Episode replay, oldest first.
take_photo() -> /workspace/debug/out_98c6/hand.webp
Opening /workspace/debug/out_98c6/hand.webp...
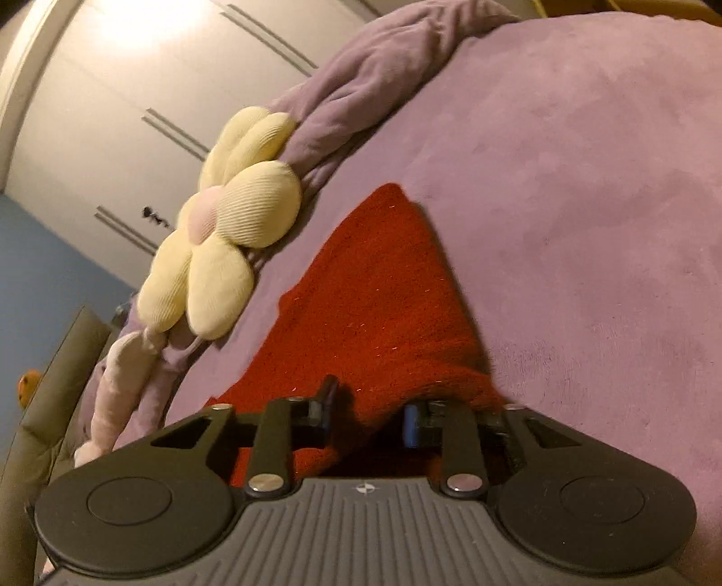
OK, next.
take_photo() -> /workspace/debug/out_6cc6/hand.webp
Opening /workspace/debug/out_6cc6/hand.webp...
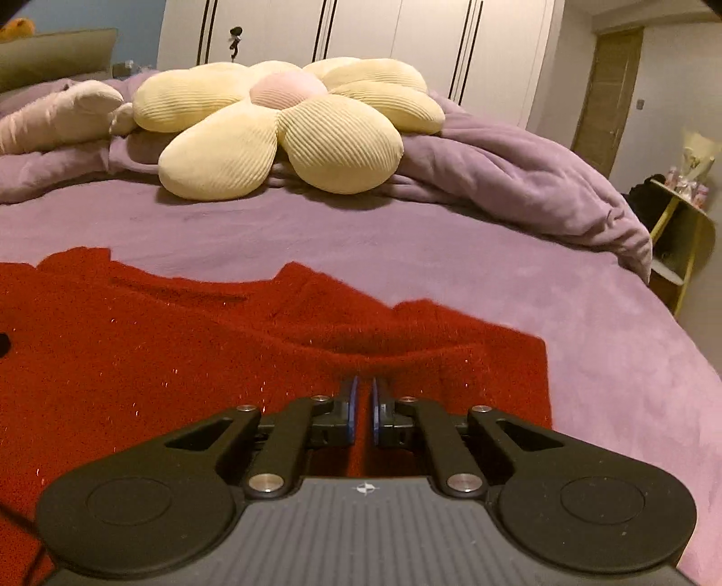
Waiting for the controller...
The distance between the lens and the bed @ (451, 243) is 362 mm.
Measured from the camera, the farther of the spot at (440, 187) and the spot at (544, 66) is the spot at (544, 66).
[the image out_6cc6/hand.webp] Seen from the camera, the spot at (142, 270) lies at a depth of 223 mm.
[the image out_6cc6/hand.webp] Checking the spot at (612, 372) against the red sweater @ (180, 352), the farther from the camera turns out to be the spot at (612, 372).
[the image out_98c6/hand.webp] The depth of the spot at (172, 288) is 587 mm.
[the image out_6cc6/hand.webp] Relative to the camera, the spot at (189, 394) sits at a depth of 129 mm.
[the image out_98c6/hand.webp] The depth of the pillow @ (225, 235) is 553 mm.
